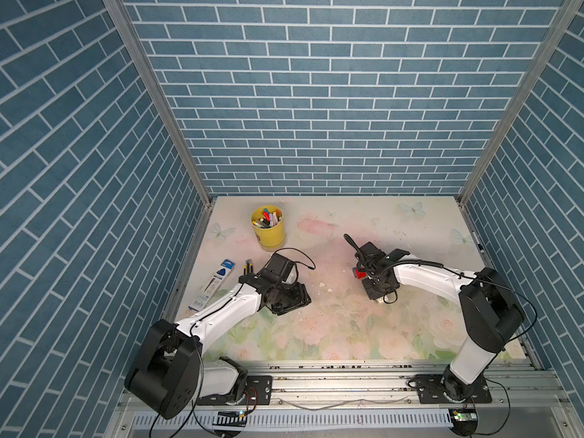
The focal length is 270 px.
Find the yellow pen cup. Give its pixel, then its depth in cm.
(268, 222), 100.9 cm
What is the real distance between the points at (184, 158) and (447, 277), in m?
1.03
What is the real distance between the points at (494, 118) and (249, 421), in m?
1.24
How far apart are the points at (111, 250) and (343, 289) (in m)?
0.69
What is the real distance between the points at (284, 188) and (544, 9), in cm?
102.8
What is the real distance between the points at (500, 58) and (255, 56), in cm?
74.9
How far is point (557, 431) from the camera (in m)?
0.71
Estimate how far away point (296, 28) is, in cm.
75.5
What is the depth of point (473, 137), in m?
1.03
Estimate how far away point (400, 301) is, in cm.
92.5
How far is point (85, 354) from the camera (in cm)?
62.7
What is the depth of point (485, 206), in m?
1.12
